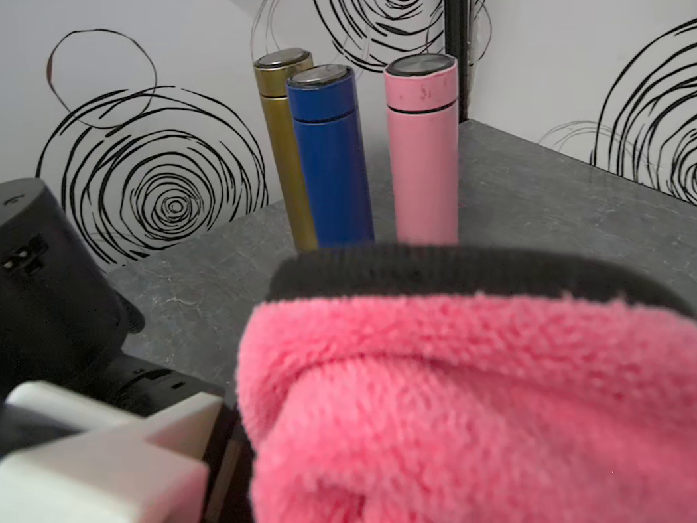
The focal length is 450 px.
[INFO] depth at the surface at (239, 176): 704 mm
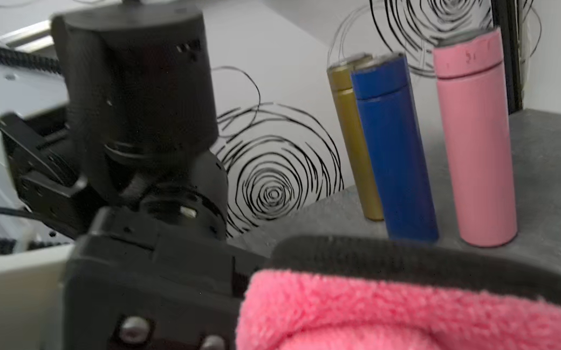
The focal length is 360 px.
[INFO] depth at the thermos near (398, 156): 407 mm
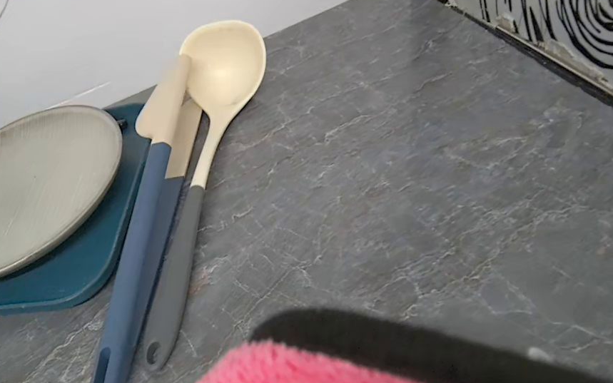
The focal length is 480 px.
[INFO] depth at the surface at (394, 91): 406 mm
